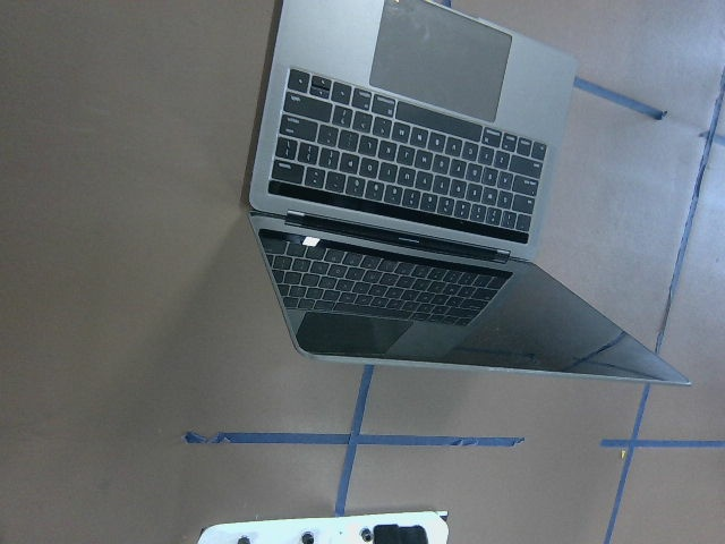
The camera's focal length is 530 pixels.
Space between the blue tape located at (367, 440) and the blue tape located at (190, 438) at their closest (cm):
1.3 cm
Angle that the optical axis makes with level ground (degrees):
65°
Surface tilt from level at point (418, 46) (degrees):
1°
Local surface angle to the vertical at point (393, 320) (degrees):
15°
